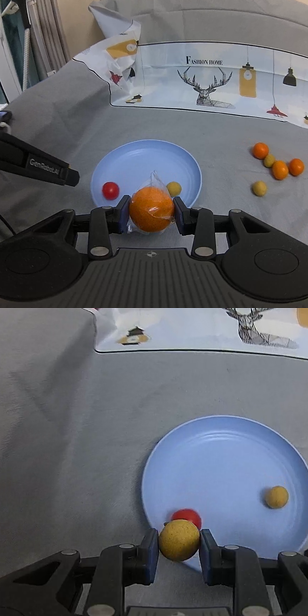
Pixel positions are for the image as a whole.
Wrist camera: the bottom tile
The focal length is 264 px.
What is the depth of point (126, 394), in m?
0.379
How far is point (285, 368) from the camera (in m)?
0.421
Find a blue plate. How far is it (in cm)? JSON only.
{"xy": [223, 447], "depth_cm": 32.3}
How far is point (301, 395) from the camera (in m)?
0.389
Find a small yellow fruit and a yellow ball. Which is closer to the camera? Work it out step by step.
Small yellow fruit: at (276, 497), depth ≈ 27.7 cm
Yellow ball: at (179, 540), depth ≈ 12.9 cm
Compare the depths: 12.9 < 27.7
Closer: yellow ball
